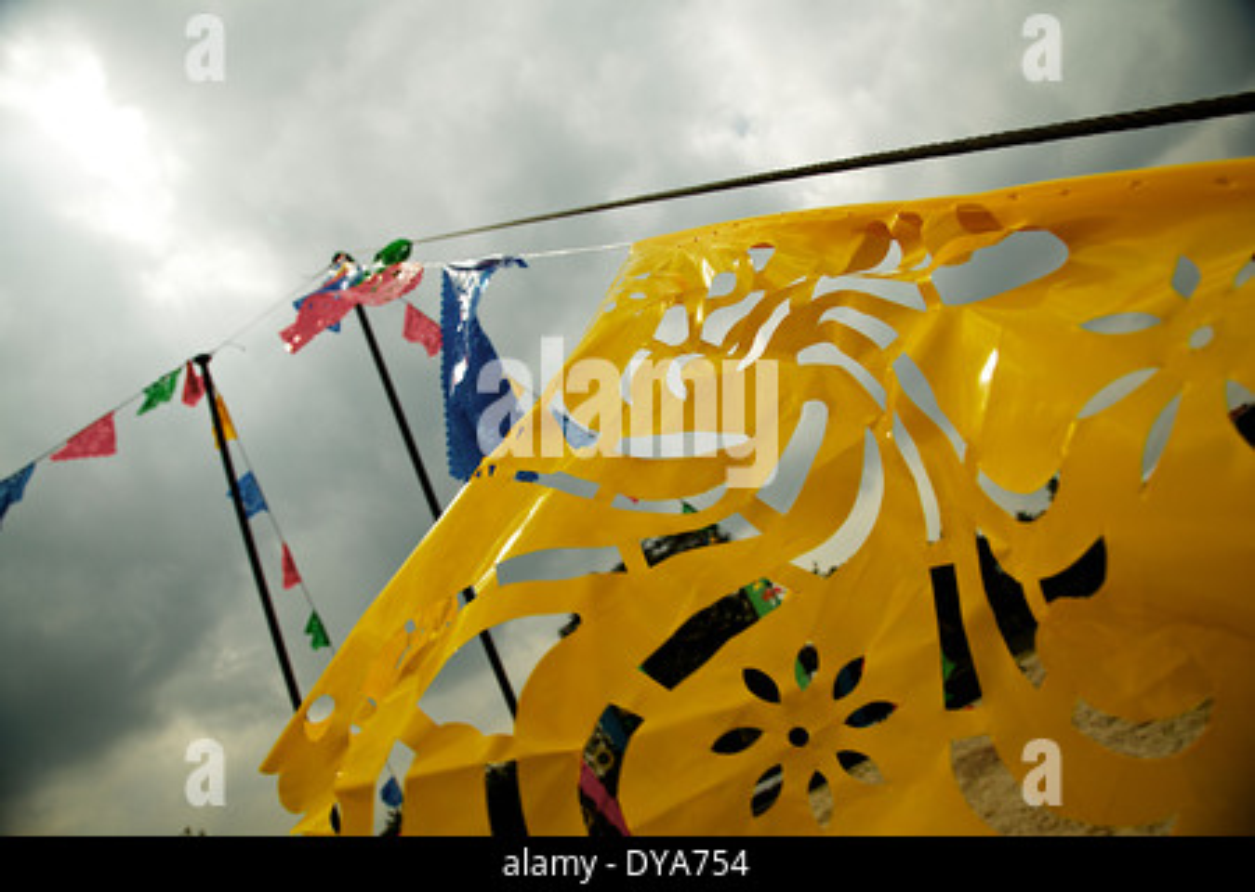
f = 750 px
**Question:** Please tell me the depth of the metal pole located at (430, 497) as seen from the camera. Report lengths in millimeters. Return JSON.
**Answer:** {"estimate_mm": 3047}

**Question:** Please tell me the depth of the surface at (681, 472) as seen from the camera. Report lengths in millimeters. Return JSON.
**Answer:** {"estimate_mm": 919}

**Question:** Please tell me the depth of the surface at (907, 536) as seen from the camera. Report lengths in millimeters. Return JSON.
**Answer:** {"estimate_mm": 862}

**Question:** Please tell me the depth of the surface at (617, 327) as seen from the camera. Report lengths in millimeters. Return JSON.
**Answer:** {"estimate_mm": 1015}

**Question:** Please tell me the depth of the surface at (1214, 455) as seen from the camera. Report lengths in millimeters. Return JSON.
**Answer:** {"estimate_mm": 754}

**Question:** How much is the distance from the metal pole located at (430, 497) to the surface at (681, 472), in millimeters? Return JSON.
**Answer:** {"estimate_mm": 2304}

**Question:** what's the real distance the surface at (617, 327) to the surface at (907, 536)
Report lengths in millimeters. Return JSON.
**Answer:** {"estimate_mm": 454}

